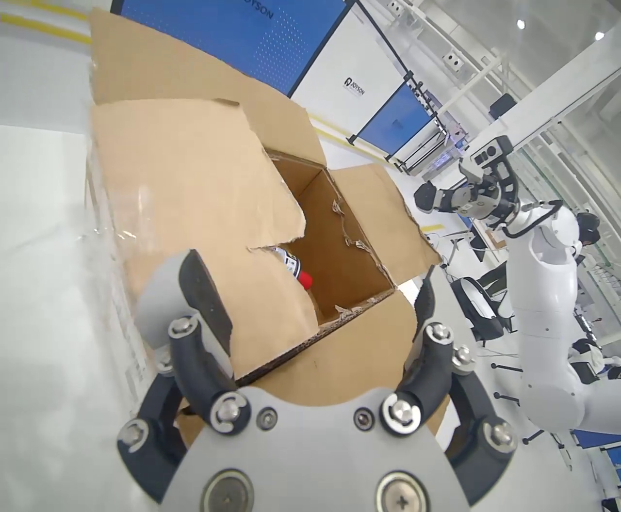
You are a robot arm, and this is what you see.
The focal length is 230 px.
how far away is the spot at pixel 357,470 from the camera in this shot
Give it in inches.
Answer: 2.1
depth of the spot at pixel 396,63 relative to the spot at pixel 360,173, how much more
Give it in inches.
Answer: 80.1
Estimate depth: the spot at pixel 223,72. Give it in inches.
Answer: 10.9
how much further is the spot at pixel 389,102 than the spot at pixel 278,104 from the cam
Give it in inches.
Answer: 103.8
